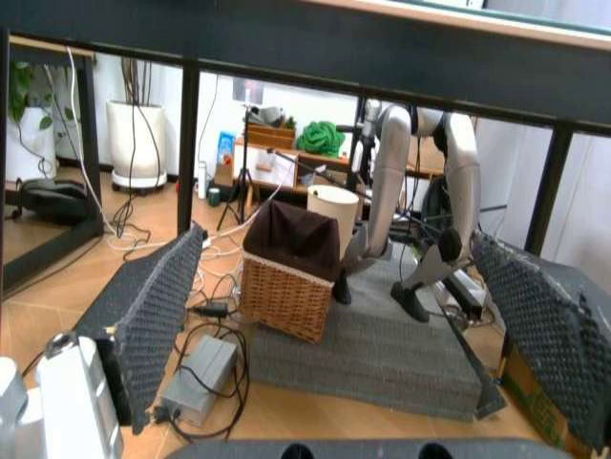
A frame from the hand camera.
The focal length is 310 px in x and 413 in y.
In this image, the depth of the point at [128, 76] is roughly 228.1 centimetres.
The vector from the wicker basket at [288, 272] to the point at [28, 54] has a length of 120.9 centimetres.
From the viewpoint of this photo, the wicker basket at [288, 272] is 99.7 centimetres away.
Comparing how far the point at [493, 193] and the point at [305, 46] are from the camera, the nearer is the point at [305, 46].
